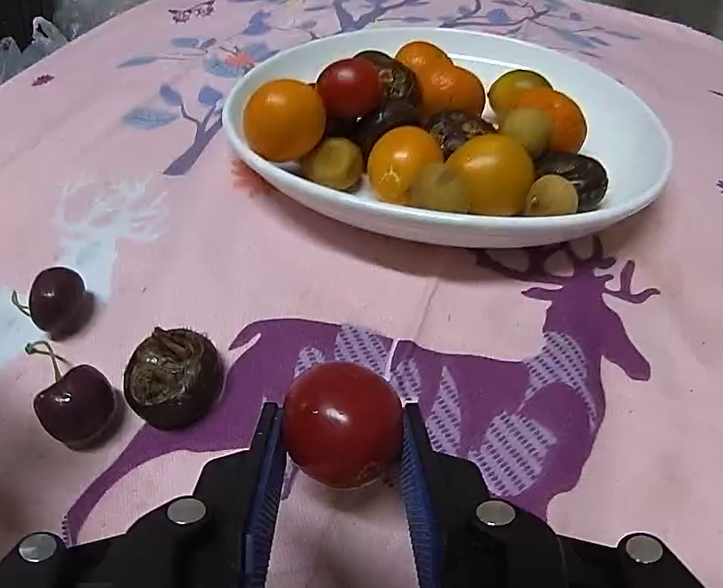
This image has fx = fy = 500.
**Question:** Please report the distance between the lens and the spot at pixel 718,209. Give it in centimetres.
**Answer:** Around 23.9 centimetres.

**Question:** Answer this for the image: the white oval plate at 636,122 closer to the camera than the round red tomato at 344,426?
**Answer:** No.

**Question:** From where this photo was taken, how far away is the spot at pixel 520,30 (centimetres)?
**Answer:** Around 41.3 centimetres.

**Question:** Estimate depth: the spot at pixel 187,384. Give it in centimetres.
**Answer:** Around 15.8 centimetres.

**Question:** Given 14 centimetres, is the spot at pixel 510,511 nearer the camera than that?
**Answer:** Yes.

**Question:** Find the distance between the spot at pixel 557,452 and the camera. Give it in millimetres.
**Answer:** Around 146 millimetres.

